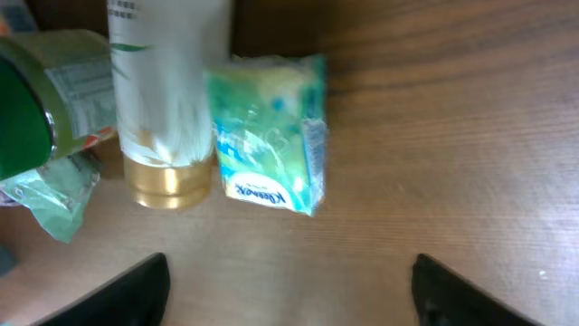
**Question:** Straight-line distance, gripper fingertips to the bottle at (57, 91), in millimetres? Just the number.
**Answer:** 143

